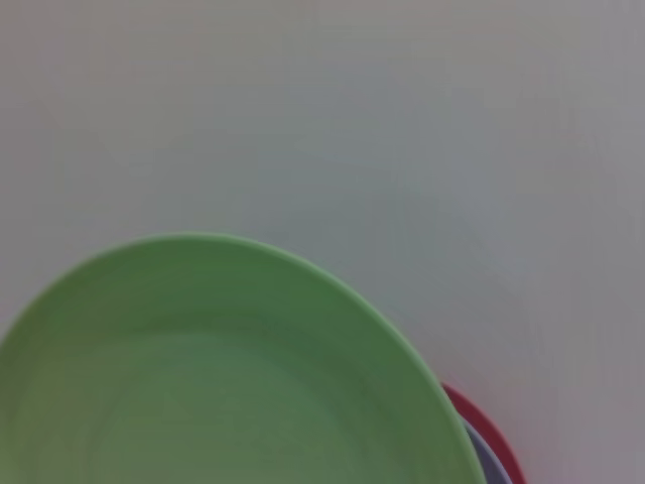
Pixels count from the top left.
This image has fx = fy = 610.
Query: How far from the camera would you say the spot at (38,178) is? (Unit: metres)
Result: 0.450
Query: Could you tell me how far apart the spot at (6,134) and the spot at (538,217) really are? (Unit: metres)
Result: 0.390
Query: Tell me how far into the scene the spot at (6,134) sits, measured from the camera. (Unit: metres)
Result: 0.455
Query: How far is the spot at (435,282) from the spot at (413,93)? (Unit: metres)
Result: 0.138
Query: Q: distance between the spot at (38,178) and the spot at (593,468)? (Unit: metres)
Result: 0.431
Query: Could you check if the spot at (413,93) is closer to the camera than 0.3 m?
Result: No
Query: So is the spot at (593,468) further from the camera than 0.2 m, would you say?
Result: Yes
